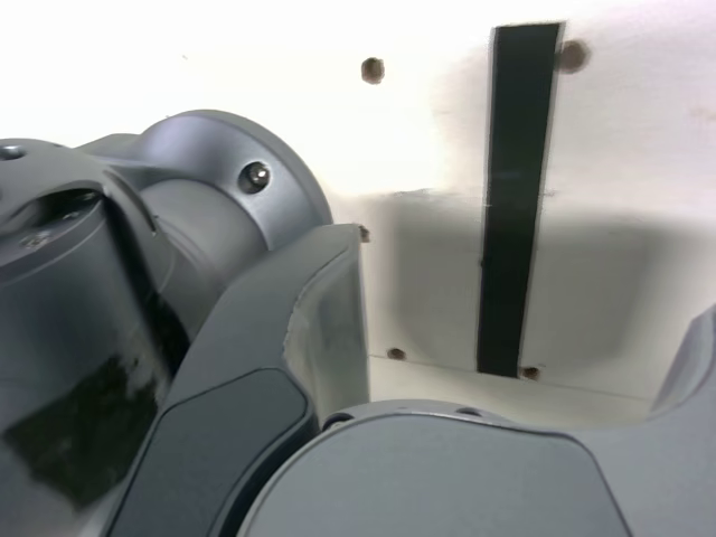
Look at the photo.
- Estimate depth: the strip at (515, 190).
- roughly 161 millimetres
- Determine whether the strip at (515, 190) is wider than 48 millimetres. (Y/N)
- N
